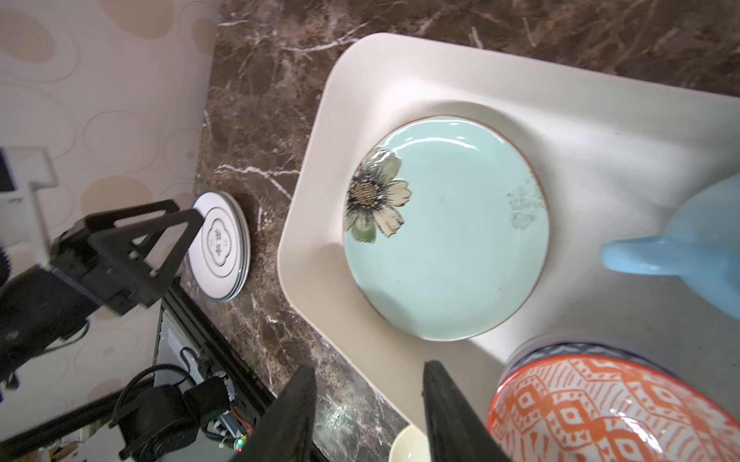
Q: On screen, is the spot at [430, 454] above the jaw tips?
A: no
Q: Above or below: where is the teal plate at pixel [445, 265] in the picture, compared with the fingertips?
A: above
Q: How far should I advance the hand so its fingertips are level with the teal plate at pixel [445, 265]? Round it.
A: 16 cm
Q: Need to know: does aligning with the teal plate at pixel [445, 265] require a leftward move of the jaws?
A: no
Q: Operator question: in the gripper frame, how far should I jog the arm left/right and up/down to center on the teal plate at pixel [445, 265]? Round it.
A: right by 8 cm, down by 6 cm
